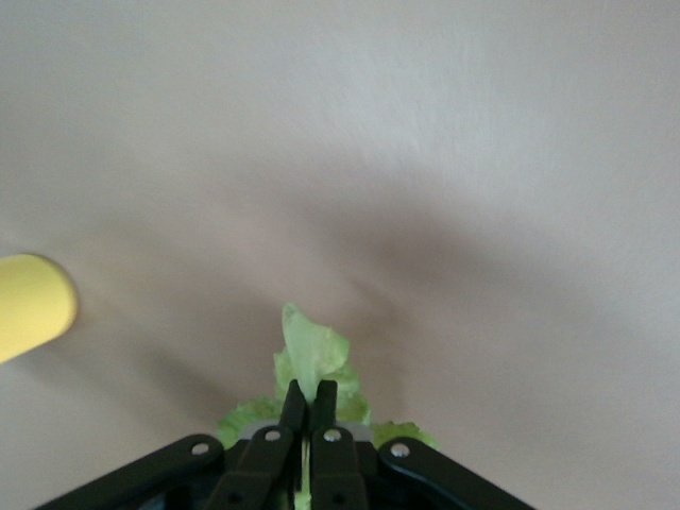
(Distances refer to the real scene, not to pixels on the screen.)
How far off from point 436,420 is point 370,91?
0.20 metres

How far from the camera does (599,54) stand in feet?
0.68

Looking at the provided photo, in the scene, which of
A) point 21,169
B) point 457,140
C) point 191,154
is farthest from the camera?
point 21,169

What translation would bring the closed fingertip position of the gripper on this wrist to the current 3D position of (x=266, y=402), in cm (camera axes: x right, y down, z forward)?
(-2.1, 0.2, 0.9)

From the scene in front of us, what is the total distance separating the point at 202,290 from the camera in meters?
0.27

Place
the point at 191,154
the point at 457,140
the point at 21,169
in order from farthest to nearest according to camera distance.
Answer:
the point at 21,169 > the point at 191,154 > the point at 457,140

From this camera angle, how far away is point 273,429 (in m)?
0.12

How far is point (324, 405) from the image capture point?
13.8 centimetres

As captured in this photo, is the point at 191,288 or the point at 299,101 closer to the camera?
the point at 299,101

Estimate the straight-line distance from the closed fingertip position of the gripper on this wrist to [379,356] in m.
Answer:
0.10

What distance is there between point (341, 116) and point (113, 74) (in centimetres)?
14.4

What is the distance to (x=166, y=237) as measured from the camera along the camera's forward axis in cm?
26.6

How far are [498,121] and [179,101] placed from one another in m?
0.19

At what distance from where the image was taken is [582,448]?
25.3 centimetres

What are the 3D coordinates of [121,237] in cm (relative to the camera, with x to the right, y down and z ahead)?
(-14.7, -1.3, 27.1)

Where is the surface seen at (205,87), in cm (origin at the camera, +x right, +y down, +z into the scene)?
(-8.1, -10.0, 24.2)

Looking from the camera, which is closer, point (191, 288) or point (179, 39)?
point (179, 39)

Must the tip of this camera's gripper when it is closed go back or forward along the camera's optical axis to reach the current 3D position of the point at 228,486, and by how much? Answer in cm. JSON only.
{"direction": "back", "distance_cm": 7.3}

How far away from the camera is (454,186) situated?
232 mm

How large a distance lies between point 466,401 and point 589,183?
0.15 metres

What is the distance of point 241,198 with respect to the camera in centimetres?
25.2

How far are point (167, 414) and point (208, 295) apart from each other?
100mm

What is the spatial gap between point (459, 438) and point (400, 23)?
250 mm

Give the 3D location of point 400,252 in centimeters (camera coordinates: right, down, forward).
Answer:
(3.4, -0.3, 24.4)

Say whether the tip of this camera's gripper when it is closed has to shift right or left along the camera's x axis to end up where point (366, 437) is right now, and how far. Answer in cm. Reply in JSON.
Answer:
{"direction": "right", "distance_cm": 1.8}

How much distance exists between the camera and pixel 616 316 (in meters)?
0.23

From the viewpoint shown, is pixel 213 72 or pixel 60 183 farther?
pixel 60 183
